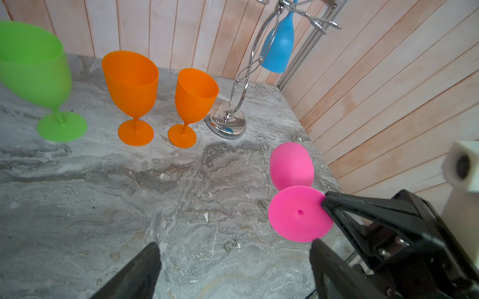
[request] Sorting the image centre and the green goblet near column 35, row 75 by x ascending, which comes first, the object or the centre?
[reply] the object
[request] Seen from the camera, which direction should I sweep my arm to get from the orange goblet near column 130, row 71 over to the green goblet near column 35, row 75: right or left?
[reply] left
